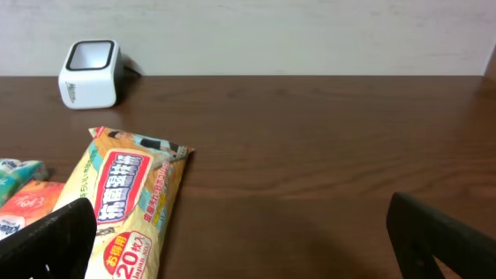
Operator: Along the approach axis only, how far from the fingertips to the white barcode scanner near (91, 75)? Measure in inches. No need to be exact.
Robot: Something like 15 inches.
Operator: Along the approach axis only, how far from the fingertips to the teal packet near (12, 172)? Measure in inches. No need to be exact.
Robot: Something like 7 inches.
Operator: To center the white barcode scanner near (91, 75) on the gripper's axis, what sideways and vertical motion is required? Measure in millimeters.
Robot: It's 237 millimeters to the left and 56 millimeters down in the gripper's frame.
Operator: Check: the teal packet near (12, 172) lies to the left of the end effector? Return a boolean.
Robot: True
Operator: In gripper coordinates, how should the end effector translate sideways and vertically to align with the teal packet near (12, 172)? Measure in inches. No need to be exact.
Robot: To line the gripper up with the teal packet near (12, 172) in its own frame, it should move 9 inches to the left and 4 inches down.
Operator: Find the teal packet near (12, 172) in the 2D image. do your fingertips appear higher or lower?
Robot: In the 2D image, the fingertips appear lower than the teal packet near (12, 172).
